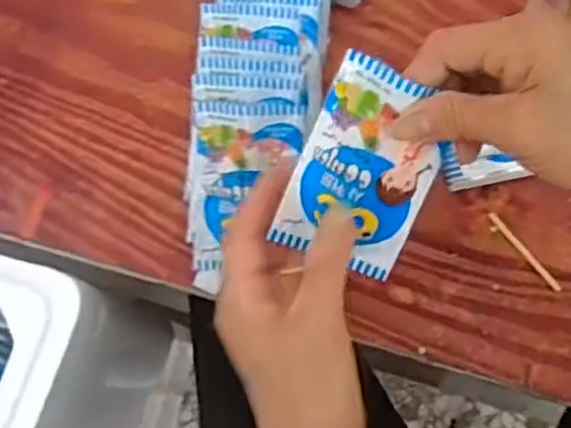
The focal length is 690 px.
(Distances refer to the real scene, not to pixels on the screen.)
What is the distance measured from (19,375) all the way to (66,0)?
250 millimetres

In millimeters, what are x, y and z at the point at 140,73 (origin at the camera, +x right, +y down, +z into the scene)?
(-96, -95, 474)

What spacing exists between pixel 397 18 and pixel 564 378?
258mm

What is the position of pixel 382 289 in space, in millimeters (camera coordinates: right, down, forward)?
(60, 46, 424)

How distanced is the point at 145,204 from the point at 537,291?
0.251 meters

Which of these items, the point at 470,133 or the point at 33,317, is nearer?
the point at 470,133

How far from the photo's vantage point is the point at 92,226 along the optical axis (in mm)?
455

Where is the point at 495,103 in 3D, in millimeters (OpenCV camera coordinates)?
(87, -46, 278)

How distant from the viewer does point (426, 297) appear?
422mm

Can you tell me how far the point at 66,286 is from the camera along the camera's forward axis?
43.1 cm

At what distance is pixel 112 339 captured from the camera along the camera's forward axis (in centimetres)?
48.4

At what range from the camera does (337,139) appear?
32.7 centimetres

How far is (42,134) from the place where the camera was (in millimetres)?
472

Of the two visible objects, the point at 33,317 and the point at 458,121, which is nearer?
the point at 458,121

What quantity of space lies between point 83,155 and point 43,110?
4.3 cm

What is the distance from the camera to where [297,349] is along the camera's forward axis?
1.052 ft

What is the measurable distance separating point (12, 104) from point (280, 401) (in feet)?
0.932

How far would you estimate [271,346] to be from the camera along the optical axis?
0.323 m

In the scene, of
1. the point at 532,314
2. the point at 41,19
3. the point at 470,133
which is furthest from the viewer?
the point at 41,19

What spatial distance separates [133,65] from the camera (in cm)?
47.6

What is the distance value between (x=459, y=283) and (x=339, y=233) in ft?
0.445

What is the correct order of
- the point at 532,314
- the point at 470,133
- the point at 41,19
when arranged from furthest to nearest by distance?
1. the point at 41,19
2. the point at 532,314
3. the point at 470,133

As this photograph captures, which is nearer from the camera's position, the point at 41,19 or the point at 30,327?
the point at 30,327
